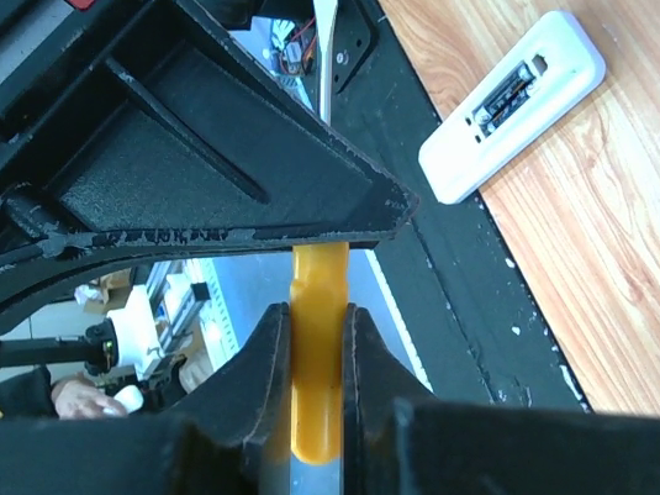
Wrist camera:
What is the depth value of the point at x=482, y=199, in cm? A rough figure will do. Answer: 36cm
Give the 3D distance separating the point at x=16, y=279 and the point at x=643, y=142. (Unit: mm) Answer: 281mm
